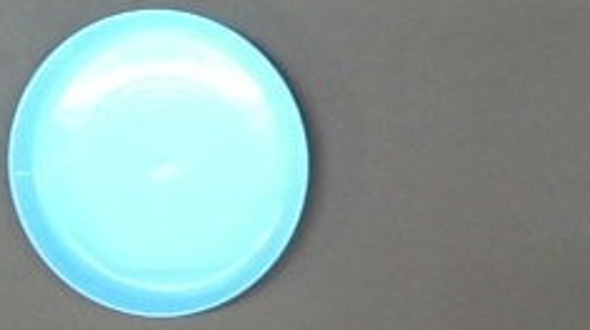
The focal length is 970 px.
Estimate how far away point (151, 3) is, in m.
0.593
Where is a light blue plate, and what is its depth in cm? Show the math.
Pixel: (163, 163)
Opposite edges: (160, 11), (160, 316)
Size in the image = 316 − 11 = 305 px
Real size ≈ 18.5 cm
Distance = focal length × real size / size in the image = 970 × 18.5 / 305 = 58.8 cm
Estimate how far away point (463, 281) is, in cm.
59.8
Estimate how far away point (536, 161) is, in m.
0.583
